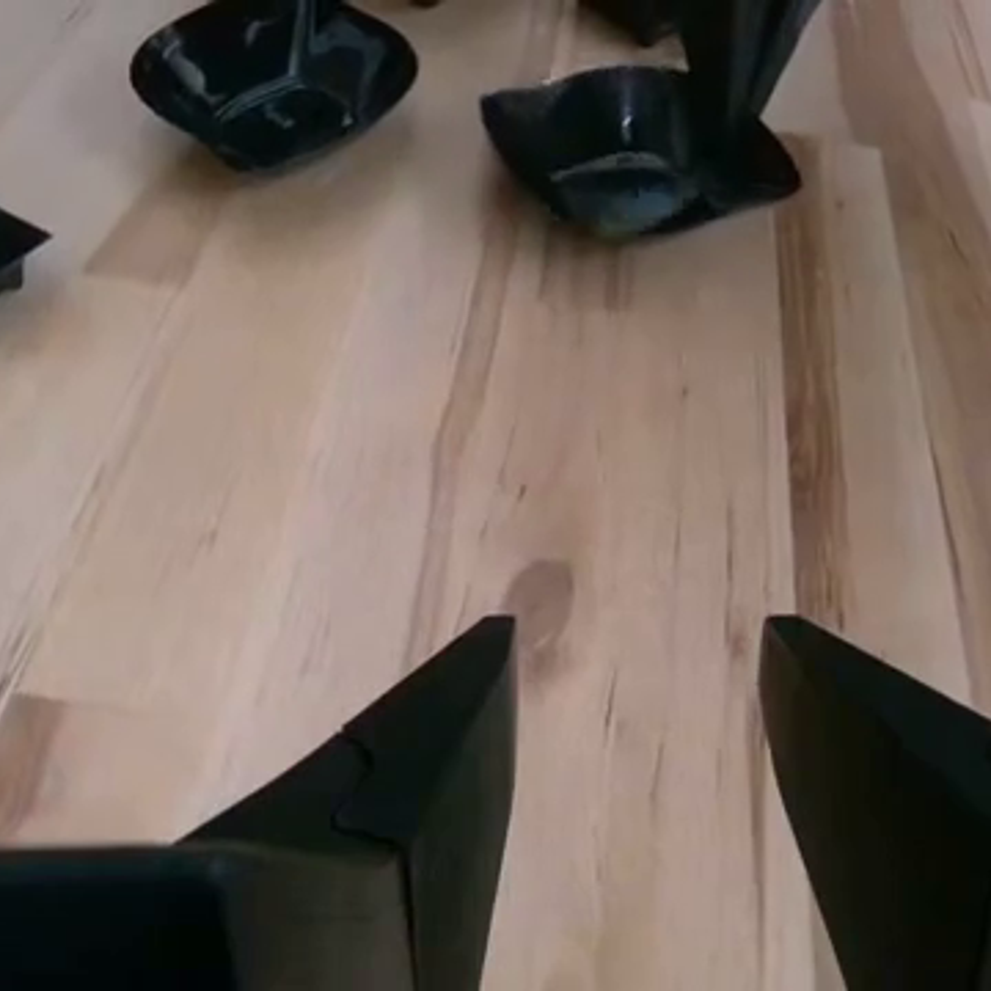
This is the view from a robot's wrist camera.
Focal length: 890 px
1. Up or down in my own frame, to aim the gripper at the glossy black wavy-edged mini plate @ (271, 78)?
up
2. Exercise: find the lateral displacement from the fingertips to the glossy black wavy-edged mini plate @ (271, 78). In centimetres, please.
11.7 centimetres to the left
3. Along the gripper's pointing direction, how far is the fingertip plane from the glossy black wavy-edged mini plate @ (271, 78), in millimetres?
~252 millimetres
